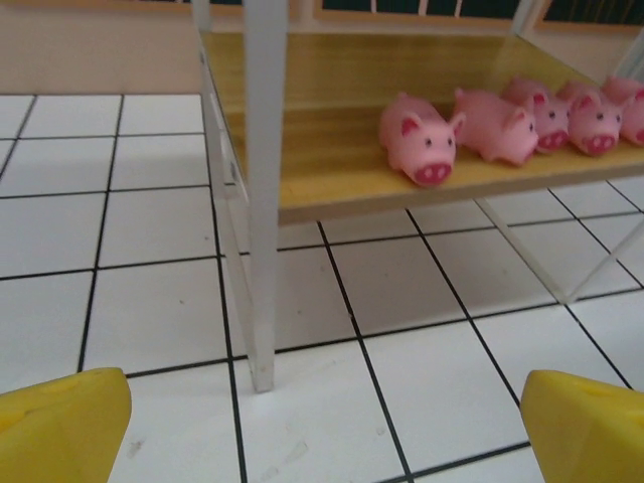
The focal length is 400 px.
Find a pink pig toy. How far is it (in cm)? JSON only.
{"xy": [417, 138], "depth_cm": 17.4}
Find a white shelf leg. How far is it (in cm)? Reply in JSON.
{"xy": [265, 17], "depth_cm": 10.6}
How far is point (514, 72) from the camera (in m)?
0.301
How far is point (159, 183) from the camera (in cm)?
40.8
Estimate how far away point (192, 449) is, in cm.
24.3
